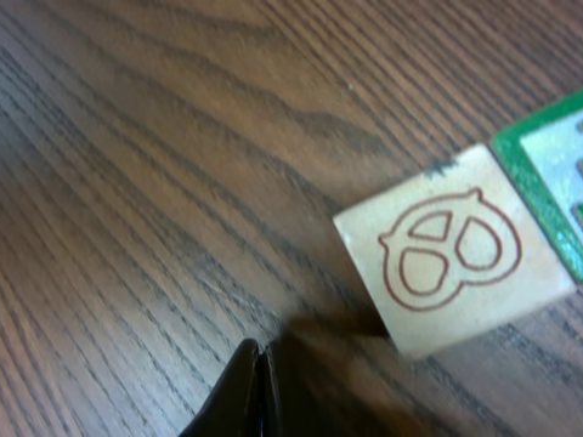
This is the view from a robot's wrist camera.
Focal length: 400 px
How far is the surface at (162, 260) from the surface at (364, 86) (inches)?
3.0 in
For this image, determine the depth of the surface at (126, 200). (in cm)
11.9 cm
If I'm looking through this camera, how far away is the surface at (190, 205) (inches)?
4.5 in
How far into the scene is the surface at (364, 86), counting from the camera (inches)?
4.3 in
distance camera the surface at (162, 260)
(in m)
0.114 m
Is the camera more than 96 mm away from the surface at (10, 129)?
yes
